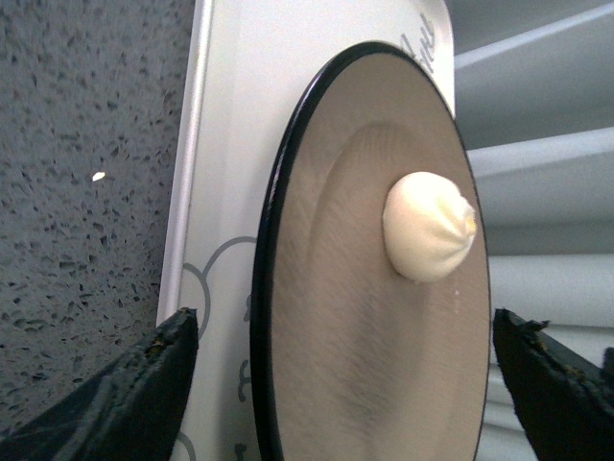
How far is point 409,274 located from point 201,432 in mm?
122

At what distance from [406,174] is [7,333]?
18.6cm

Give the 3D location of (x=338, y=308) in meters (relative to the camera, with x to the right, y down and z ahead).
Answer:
(0.013, 0.031, 0.163)

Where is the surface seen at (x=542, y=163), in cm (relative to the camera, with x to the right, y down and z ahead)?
(20.3, -6.2, 32.7)

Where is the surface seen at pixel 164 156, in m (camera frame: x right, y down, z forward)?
(-0.051, -0.028, 0.135)

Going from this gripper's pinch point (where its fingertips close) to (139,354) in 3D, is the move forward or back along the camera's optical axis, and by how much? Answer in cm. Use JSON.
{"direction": "back", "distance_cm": 2.2}

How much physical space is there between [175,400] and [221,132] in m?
0.100

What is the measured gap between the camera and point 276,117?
0.177 meters

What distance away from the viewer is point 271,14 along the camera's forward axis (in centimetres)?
18.1

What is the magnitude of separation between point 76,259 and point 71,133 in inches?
1.47

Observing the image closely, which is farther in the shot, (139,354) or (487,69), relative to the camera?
(487,69)

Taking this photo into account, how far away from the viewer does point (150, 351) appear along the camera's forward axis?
7.9 cm

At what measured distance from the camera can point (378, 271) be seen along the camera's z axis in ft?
0.643

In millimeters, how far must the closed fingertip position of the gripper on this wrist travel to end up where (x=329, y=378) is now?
66

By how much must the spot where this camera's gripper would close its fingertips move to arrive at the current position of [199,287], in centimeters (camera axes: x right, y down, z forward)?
(-4.6, -0.4, 3.5)

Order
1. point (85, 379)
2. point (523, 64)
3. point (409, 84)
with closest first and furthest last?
point (85, 379), point (409, 84), point (523, 64)

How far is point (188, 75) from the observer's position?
0.139 m

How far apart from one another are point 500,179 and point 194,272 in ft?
1.037

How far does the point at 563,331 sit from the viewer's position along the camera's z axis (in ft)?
1.006

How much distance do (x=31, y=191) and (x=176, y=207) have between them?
4.1cm

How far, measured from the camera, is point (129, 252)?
12.3cm

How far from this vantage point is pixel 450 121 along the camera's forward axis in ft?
0.772

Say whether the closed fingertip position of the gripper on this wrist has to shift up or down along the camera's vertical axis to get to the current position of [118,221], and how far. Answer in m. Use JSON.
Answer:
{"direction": "up", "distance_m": 0.027}

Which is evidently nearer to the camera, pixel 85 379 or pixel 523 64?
pixel 85 379

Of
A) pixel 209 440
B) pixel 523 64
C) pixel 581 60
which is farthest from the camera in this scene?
pixel 523 64

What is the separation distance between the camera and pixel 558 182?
1.073ft

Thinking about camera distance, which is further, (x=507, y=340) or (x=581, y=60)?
(x=581, y=60)
